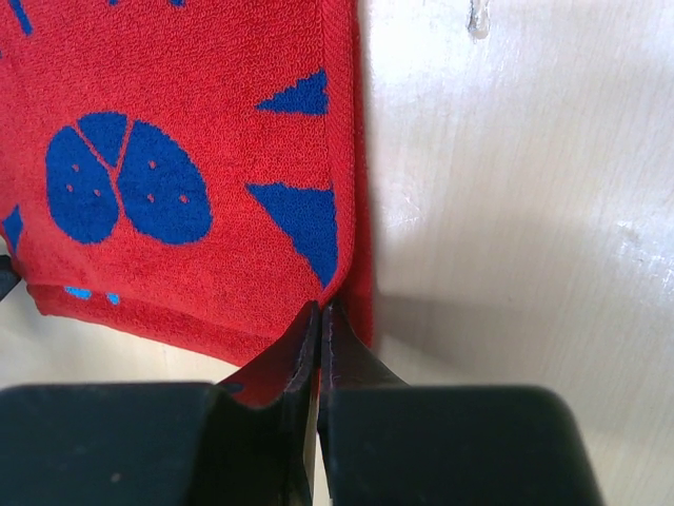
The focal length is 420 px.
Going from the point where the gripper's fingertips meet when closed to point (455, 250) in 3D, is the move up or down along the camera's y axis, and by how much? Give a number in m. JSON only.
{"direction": "up", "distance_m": 0.021}

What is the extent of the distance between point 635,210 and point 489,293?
0.042 m

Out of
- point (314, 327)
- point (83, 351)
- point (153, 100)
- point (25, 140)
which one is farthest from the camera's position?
point (83, 351)

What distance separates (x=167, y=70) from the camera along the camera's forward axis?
14.7cm

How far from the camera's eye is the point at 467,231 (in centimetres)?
11.8

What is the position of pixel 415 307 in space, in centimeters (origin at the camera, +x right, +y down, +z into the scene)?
(2.5, 1.7, 13.5)

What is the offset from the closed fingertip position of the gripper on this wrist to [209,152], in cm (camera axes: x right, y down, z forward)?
(-4.2, -5.7, 0.1)

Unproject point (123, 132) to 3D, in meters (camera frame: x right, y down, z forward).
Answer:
(-0.088, -0.051, 0.170)

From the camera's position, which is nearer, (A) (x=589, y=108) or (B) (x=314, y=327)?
(A) (x=589, y=108)

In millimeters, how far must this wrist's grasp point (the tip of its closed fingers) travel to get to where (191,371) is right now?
106

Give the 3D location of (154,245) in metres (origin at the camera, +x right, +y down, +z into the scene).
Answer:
(-0.082, -0.005, 0.183)

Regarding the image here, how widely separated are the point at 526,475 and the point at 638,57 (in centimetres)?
9.6

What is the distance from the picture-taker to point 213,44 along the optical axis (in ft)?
0.439

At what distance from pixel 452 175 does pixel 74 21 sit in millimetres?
158

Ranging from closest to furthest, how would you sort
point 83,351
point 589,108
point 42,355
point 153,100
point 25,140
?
point 589,108, point 153,100, point 25,140, point 83,351, point 42,355

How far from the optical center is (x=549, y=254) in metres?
0.110

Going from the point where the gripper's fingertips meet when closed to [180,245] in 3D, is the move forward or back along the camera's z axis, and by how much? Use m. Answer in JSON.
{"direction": "forward", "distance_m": 0.025}

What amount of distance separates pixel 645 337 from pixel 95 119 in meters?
0.211

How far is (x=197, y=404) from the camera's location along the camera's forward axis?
33 mm

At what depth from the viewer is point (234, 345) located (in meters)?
0.185

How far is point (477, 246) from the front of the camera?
118 millimetres

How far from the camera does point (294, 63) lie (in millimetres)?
122

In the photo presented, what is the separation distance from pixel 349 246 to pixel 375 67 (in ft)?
0.172

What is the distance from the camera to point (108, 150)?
0.178m

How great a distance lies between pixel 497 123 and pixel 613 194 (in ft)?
0.105

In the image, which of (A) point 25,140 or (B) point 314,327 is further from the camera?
(A) point 25,140

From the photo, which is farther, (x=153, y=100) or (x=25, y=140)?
(x=25, y=140)
